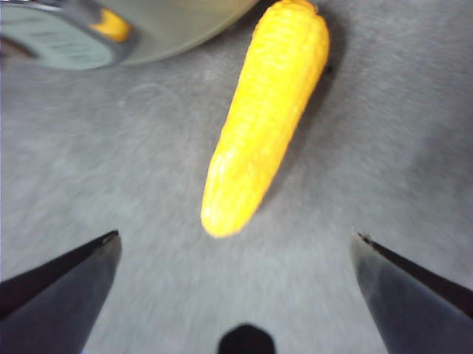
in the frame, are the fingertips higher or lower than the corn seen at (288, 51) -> Lower.
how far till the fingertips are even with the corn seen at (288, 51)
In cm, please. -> 6.4 centimeters.
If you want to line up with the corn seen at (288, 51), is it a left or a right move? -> Right.
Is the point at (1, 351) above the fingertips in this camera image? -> No.
